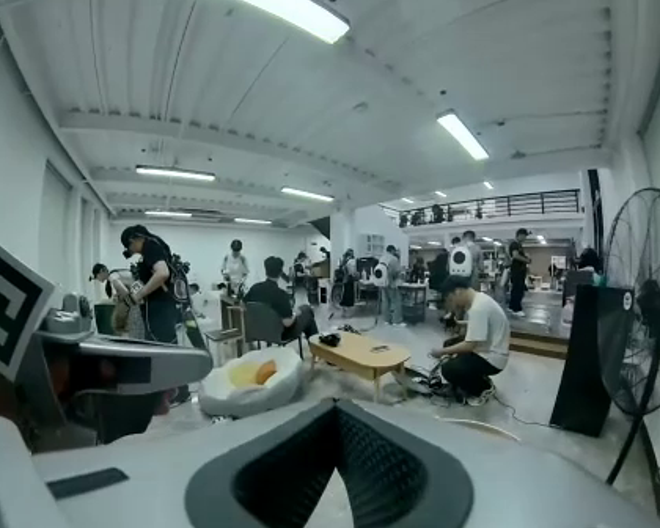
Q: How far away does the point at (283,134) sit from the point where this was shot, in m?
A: 3.10 m
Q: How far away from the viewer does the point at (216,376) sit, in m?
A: 1.89 m
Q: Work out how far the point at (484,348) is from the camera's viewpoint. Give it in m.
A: 1.66 m
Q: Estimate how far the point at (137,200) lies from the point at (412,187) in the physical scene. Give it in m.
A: 6.56 m
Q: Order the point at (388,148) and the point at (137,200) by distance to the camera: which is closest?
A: The point at (388,148)
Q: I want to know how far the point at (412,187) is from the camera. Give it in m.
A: 4.77 m
